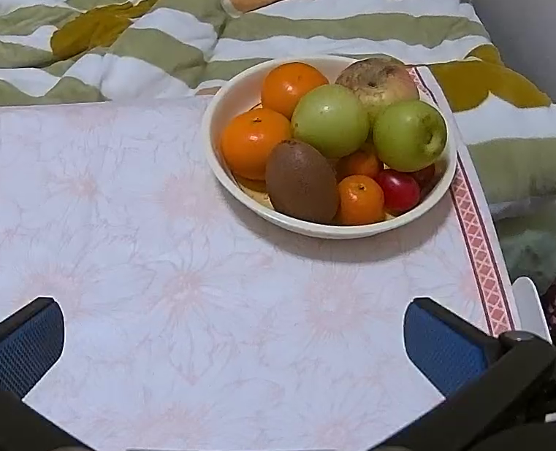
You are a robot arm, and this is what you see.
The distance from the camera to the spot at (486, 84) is 0.64 meters.
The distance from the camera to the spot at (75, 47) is 0.81 meters.
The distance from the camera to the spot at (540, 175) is 0.61 meters.
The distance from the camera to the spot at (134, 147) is 0.44 meters.
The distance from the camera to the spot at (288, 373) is 0.33 meters.
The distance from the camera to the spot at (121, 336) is 0.34 meters.
